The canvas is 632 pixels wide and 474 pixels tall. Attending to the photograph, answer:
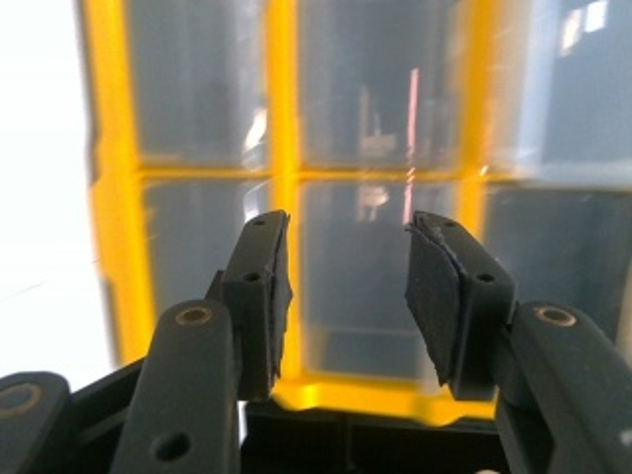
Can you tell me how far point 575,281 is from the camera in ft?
0.719

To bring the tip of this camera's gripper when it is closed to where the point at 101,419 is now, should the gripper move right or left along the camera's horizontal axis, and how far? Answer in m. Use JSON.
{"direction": "left", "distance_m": 0.041}

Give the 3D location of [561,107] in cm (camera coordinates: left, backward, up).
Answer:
(-11.7, -20.3, 6.1)

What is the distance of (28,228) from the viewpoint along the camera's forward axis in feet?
0.678

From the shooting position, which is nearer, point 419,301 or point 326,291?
point 419,301

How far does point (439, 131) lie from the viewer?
0.212m

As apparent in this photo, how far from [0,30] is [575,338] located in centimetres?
24.2

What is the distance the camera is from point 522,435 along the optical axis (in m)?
0.069

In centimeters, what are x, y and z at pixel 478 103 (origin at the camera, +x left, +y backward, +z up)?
(-7.8, -20.5, 6.4)

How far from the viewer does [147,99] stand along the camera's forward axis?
23.4 cm

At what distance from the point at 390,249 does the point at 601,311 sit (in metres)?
0.111

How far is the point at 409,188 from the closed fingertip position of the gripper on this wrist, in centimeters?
11.9

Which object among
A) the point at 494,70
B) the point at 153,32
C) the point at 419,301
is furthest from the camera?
the point at 153,32

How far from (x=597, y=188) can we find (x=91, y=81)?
274 mm

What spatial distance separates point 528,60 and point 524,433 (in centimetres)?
18.4

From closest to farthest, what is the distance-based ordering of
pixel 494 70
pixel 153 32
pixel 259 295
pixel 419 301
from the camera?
pixel 259 295 → pixel 419 301 → pixel 494 70 → pixel 153 32

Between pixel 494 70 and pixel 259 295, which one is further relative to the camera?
pixel 494 70

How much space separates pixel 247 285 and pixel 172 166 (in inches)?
7.10

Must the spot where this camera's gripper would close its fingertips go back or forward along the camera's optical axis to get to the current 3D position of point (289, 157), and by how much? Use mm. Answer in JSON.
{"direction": "forward", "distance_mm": 113}

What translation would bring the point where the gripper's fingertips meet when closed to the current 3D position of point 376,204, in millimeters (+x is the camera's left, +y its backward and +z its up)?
(-23, -113, 26)

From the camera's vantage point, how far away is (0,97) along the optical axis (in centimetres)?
18.9

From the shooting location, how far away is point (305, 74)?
21.9cm

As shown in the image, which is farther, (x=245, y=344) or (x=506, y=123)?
(x=506, y=123)

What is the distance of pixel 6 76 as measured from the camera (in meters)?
0.192

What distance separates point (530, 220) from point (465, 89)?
0.073 m

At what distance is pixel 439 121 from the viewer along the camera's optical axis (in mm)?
211

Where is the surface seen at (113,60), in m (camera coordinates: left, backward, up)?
(0.108, -0.227, 0.094)
